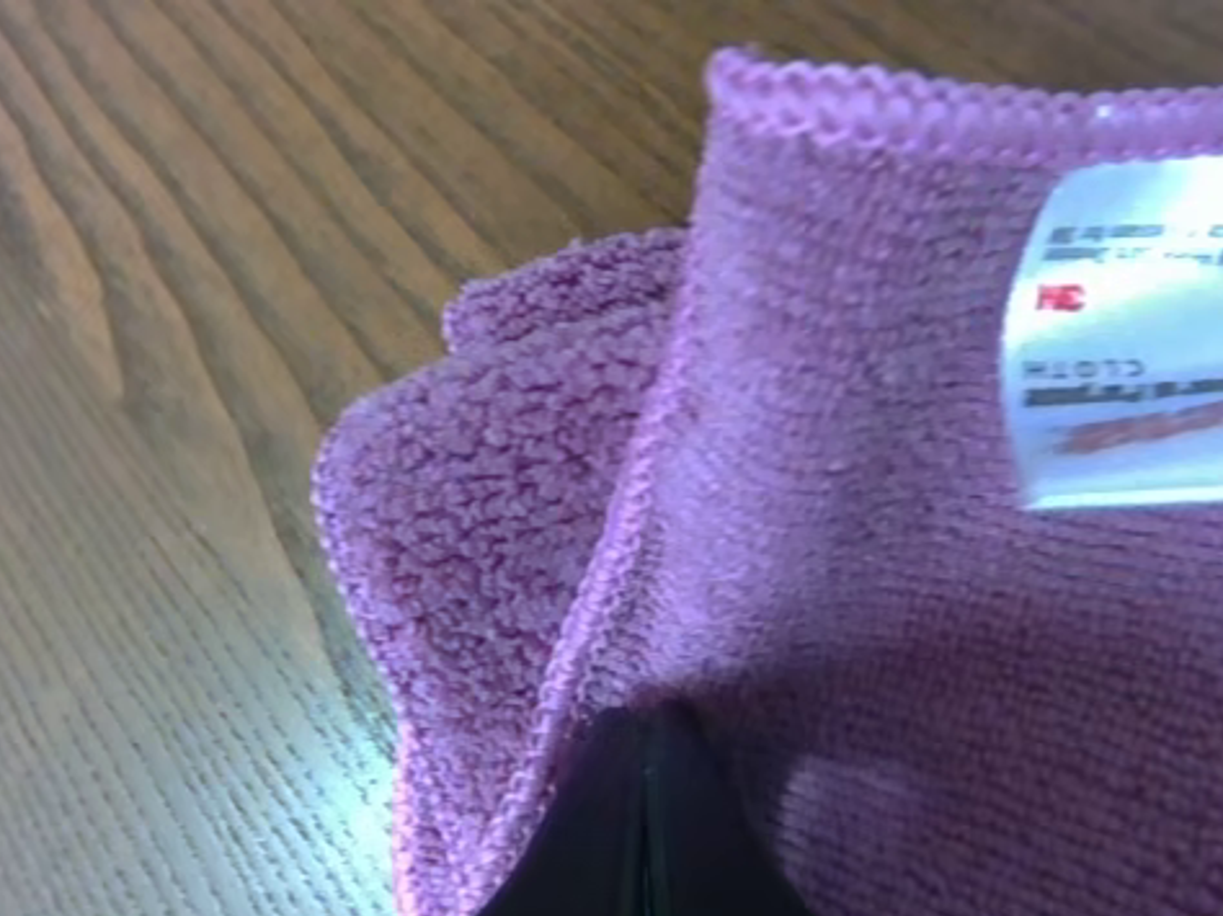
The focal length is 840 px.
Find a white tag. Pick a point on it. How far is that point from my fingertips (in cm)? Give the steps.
Where the fingertips would meet: pixel (630, 768), depth ≈ 9.5 cm
White tag: pixel (1164, 414), depth ≈ 9.3 cm
Forward = object depth - fingertip depth = 9.3 - 9.5 = -0.2 cm
Right of the fingertips ≈ 6.0 cm
Down from the fingertips ≈ -4.0 cm
Straight-line distance = sqrt(forward^2 + right^2 + down^2) = sqrt((-0.2)^2 + 6.0^2 + (-4.0)^2) = 7.2 cm
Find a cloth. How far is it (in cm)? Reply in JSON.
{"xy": [1072, 718], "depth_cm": 9.2}
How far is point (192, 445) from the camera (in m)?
0.15
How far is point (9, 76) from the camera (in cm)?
19.0
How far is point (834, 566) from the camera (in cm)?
9.7
